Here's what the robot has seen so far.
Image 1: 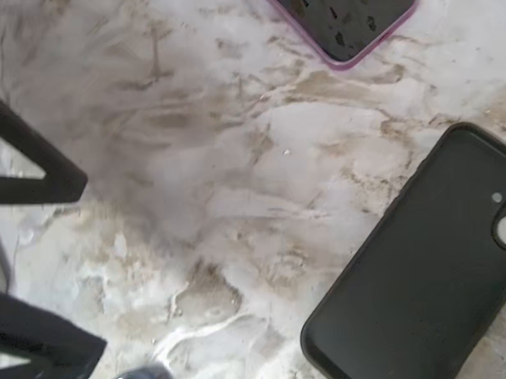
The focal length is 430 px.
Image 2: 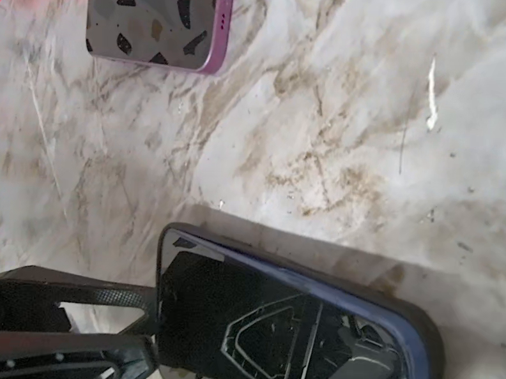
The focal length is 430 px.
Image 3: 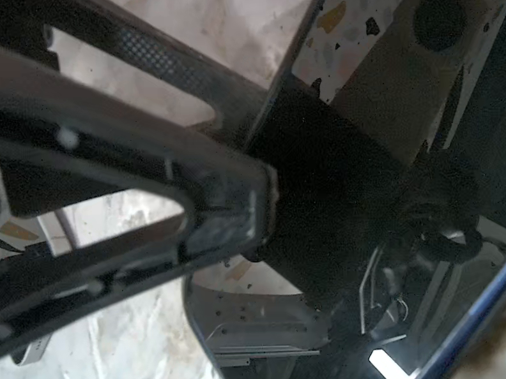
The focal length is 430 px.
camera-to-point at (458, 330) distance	7.6 cm
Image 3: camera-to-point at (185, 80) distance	11.6 cm
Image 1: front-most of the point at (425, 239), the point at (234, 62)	the point at (425, 239)
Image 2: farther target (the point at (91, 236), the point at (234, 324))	the point at (91, 236)
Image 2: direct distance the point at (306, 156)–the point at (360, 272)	4.5 cm
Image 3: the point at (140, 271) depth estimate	8.3 cm
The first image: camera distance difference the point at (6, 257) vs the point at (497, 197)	5.4 cm
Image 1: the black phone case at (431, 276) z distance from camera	21.3 cm
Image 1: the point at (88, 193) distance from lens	27.0 cm
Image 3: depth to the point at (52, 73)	7.3 cm
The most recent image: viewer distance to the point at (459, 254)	7.9 cm
